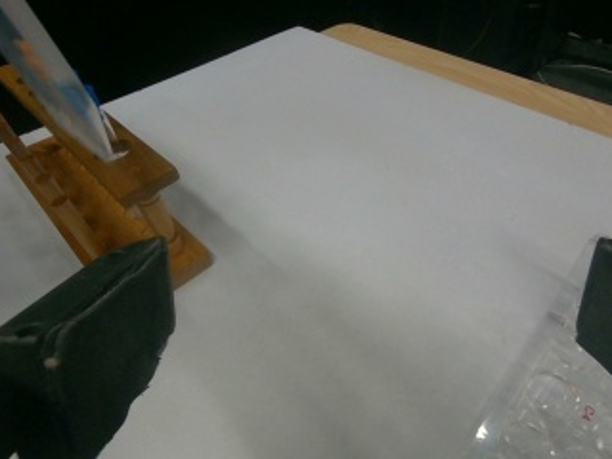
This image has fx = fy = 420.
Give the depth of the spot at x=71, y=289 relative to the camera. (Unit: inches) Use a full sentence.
The spot at x=71, y=289 has a depth from the camera of 2.6 inches.
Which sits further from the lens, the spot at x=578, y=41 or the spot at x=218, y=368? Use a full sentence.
Measured from the camera, the farther of the spot at x=218, y=368 and the spot at x=578, y=41 is the spot at x=578, y=41.
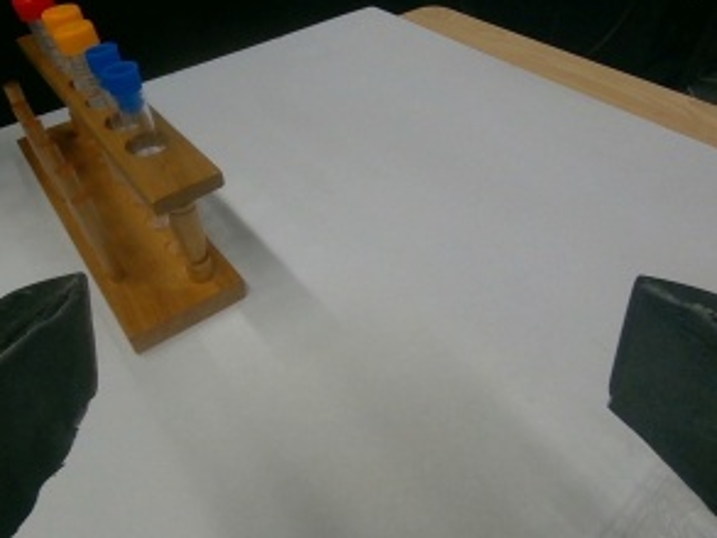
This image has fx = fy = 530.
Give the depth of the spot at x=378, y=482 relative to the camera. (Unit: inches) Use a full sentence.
The spot at x=378, y=482 has a depth from the camera of 8.9 inches.
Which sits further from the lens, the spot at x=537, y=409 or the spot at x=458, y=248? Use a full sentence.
Measured from the camera, the farther of the spot at x=458, y=248 and the spot at x=537, y=409 is the spot at x=458, y=248.
